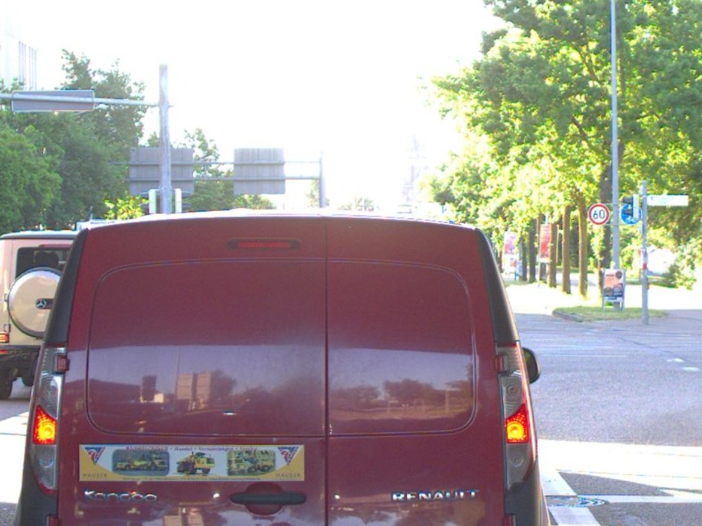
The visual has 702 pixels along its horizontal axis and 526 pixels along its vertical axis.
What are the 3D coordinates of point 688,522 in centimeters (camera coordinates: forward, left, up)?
(1600, -210, -161)

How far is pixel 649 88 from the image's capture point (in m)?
73.9

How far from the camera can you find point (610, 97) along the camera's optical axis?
7293cm

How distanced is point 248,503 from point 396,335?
68cm

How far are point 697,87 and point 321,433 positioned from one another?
63.8 m

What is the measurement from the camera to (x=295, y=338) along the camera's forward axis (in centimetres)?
785

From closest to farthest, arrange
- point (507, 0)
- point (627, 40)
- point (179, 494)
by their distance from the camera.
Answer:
point (179, 494) < point (627, 40) < point (507, 0)

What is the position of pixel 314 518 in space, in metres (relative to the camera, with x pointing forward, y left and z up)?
(7.77, 0.11, -0.77)

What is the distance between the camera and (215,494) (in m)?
7.84

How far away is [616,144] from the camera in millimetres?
74433

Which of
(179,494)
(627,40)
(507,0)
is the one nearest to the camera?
(179,494)

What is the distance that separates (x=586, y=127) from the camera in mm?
72170

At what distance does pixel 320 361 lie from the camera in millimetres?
7859

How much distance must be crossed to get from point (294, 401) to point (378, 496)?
383 millimetres

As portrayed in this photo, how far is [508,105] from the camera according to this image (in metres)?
78.4

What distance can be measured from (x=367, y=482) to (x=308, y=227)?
0.81 m

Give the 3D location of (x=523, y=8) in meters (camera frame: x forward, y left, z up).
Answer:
(73.96, -4.96, 7.25)

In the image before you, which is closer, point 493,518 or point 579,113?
point 493,518

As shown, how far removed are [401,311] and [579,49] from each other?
65472mm

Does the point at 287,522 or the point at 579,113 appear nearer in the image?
the point at 287,522

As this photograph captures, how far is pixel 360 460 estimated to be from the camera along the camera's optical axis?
7846 millimetres

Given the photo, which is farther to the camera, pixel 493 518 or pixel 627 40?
pixel 627 40

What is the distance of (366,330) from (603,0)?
2702 inches
